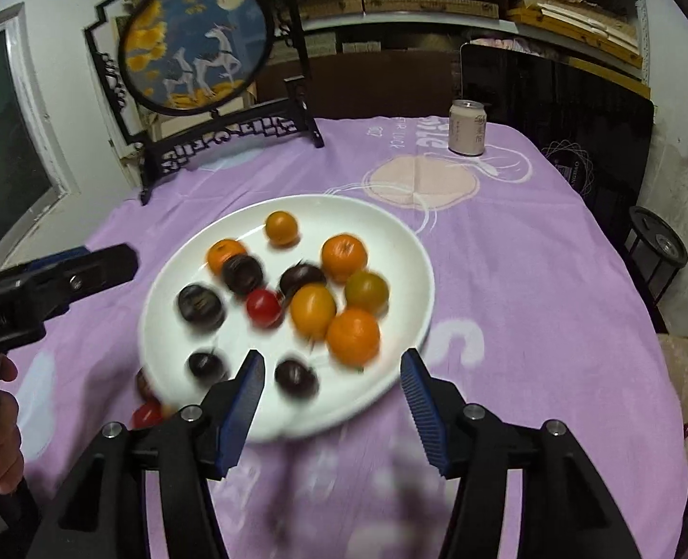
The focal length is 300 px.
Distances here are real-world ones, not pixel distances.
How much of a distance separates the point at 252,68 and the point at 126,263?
51.5cm

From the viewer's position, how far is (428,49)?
87.3 centimetres

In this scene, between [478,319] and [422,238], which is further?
[422,238]

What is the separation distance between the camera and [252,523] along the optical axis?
5.31 inches

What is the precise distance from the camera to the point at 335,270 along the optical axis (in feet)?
0.79

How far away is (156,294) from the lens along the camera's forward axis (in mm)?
243

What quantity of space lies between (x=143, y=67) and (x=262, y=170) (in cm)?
33.7

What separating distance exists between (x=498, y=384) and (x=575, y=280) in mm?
148

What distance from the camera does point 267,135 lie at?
549mm

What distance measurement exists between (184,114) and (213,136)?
81mm

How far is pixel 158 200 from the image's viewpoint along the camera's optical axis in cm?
48.3

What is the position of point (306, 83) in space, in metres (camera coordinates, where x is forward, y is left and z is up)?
(0.486, 0.070, 0.388)

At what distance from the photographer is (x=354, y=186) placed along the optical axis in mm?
394

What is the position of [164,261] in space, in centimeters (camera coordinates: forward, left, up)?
(32.0, 22.5, 2.3)

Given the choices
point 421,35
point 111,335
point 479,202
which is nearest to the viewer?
point 111,335

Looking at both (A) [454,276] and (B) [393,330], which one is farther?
(A) [454,276]

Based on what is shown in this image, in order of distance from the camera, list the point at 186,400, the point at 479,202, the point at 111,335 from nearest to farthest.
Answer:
the point at 186,400 → the point at 111,335 → the point at 479,202

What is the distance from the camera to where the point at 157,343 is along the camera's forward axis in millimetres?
212

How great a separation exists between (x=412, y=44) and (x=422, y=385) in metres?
1.29

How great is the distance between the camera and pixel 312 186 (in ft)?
1.33

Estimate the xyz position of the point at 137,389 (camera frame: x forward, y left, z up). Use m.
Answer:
(0.186, 0.170, -0.091)

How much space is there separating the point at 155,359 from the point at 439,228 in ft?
1.00

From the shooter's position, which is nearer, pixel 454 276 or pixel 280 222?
pixel 454 276
